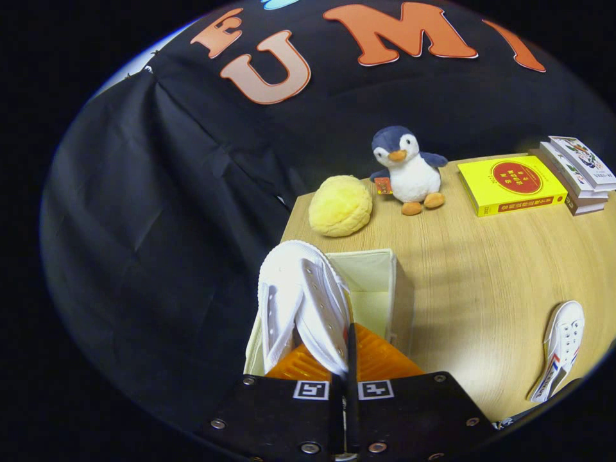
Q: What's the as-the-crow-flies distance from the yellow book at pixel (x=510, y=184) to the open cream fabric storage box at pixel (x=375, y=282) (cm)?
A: 39.8 centimeters
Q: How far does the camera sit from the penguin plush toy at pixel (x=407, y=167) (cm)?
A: 38.9 centimeters
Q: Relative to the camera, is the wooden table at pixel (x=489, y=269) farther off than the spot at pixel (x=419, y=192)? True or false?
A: false
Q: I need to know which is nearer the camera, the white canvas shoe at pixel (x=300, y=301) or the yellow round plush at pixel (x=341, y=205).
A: the white canvas shoe
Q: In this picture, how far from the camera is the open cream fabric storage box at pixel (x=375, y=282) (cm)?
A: 32.0 centimeters
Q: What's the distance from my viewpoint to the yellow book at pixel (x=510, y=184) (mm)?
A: 291 millimeters
